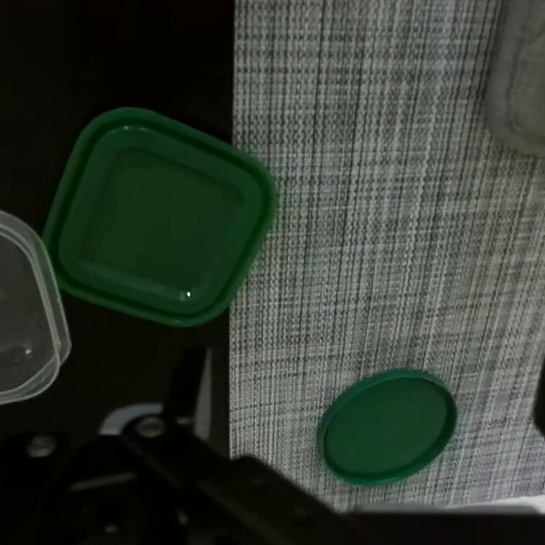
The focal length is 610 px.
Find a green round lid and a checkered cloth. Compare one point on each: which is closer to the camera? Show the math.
Green round lid: pixel (386, 427), depth ≈ 37.0 cm
Checkered cloth: pixel (463, 255), depth ≈ 32.0 cm
Comparison: 32.0 < 37.0
Answer: checkered cloth
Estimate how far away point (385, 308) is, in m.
0.327
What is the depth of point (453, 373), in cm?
36.2
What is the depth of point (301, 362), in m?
0.334
